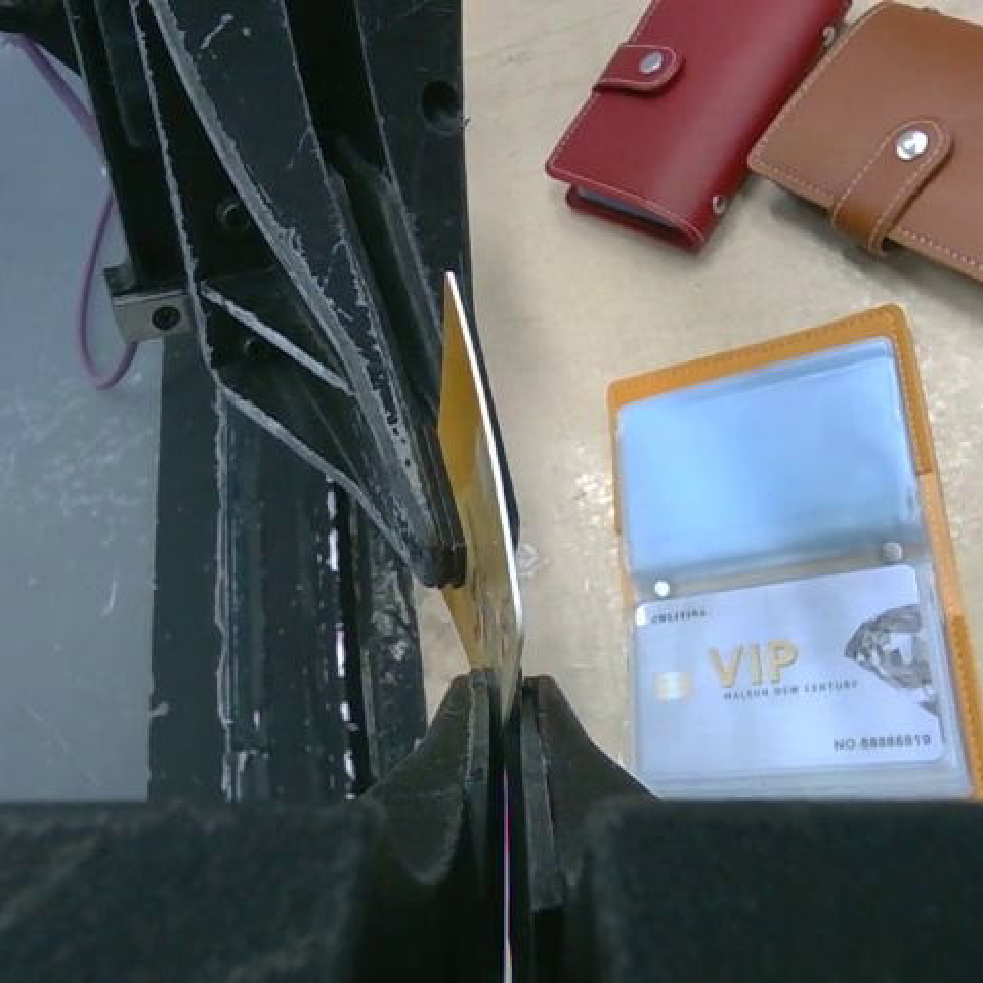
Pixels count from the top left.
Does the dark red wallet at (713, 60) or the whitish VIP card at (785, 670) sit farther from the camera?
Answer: The dark red wallet
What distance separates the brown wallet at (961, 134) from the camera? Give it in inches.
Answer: 11 inches
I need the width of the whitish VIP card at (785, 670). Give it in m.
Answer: 0.05 meters
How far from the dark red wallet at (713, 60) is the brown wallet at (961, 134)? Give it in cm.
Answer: 10 centimeters
